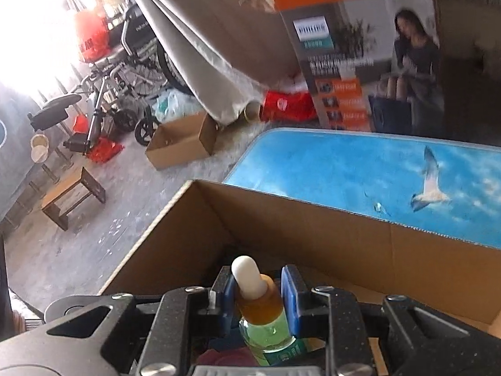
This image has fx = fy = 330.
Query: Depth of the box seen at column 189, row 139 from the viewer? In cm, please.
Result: 142 centimeters
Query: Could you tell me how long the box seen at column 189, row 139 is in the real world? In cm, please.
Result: 36 centimeters
